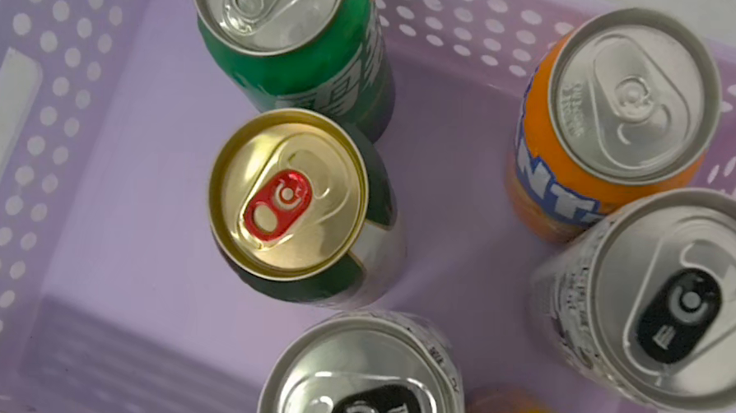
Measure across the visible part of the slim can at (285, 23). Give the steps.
Real size: about 6.1 cm
Endpoints: (205, 42), (373, 3)
Size in the image = sqrt((373 - 205)^2 + (42 - 3)^2) = 172 px
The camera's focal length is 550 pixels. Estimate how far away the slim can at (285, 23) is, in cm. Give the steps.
Depth = focal length * real size / size in the image = 550 * 6.1 / 172 = 19.5 cm
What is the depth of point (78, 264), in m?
0.306
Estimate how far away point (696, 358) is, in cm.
14.6
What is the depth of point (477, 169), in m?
0.296
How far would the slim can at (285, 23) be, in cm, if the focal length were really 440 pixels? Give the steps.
Depth = focal length * real size / size in the image = 440 * 6.1 / 172 = 15.6 cm
